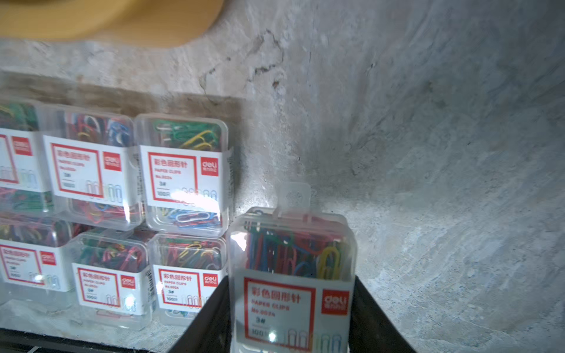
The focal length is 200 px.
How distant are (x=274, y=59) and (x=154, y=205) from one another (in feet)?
0.381

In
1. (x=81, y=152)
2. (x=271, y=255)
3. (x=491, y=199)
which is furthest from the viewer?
(x=491, y=199)

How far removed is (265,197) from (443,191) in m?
0.128

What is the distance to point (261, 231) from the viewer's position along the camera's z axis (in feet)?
0.252

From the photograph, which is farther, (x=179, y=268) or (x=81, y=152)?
(x=179, y=268)

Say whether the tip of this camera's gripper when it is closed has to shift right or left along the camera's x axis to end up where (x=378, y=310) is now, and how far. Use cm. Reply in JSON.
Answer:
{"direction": "right", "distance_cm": 3.3}

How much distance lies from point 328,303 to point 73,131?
0.162 m

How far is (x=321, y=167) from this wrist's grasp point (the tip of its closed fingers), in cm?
7.6

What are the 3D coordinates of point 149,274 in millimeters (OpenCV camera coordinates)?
(-106, 71, 152)

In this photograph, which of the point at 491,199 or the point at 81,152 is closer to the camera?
the point at 81,152

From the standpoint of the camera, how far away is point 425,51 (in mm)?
120

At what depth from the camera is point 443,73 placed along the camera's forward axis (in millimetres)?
123

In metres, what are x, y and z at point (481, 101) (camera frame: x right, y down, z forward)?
(0.124, -0.044, 0.126)

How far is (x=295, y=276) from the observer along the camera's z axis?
0.253ft

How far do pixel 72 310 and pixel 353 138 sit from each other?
0.937ft

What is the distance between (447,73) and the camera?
0.123m

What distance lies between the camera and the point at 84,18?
2.53 inches

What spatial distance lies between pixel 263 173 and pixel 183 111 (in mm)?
67

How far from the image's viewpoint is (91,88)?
0.133m

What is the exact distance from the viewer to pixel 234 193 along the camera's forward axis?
15.0 centimetres

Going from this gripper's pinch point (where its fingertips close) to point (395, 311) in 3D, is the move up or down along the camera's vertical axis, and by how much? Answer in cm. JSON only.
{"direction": "down", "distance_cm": 6.0}

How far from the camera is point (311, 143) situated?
0.137 metres

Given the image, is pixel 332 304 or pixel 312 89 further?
pixel 312 89

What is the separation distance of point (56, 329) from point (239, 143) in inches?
9.83

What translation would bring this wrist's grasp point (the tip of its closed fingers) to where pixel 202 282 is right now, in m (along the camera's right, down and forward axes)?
(-0.063, 0.024, 0.051)

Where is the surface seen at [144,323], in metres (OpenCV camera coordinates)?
(-0.134, 0.130, 0.186)

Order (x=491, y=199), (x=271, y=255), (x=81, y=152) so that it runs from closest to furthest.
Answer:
(x=271, y=255)
(x=81, y=152)
(x=491, y=199)
